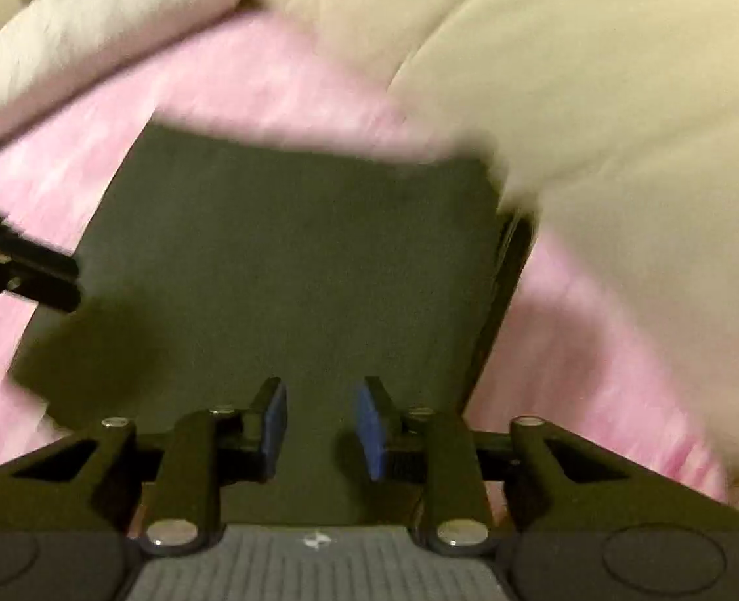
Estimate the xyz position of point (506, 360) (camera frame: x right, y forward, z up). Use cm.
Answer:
(8.2, 28.5, -3.6)

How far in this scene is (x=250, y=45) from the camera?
66.4 cm

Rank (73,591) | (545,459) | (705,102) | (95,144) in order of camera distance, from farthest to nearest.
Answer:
(95,144)
(705,102)
(545,459)
(73,591)

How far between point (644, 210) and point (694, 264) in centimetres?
4.3

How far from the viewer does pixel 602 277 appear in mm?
301

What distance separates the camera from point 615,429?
0.246 meters

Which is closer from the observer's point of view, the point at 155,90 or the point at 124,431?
the point at 124,431

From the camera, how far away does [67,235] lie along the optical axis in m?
0.464

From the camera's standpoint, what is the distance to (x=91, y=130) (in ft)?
1.982

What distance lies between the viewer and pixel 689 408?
0.255 m

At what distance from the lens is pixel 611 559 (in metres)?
0.050

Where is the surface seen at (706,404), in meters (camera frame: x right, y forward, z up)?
(0.219, 0.257, -0.068)

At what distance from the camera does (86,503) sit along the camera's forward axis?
0.057 metres

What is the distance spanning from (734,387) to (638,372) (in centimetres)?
7.0

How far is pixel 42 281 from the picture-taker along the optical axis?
0.890ft

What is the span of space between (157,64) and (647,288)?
30.64 inches

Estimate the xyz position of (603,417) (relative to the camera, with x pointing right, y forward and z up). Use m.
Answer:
(0.134, 0.252, -0.067)

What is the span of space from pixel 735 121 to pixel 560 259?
0.530 ft

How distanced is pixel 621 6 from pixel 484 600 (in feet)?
0.926

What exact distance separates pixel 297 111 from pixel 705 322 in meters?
0.462

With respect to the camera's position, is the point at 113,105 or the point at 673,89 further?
the point at 113,105

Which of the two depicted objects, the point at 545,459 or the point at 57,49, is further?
the point at 57,49

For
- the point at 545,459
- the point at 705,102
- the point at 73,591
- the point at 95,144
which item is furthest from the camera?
the point at 95,144
